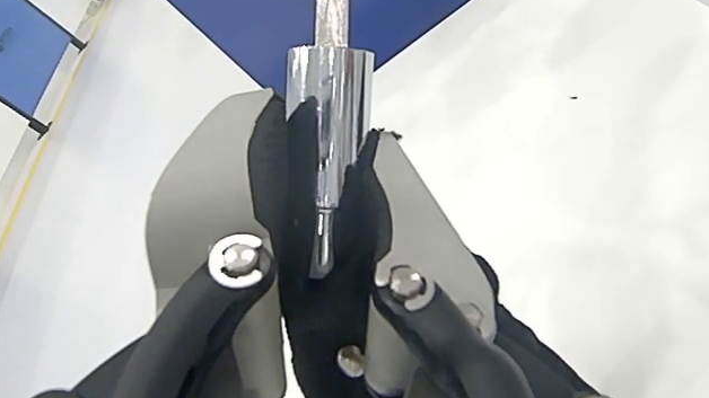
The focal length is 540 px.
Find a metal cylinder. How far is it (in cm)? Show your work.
Pixel: (337, 77)
Opposite edges: (317, 276), (332, 46)
Apparent span = sqrt((332 - 317)**2 + (276 - 46)**2) = 230 px
Real span ~ 4.8 cm
Distance from the camera = focal length * real span / apparent span = 540 * 4.8 / 230 = 11.3 cm
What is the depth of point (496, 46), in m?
0.530
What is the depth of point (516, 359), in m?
0.084
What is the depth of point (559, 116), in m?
0.432
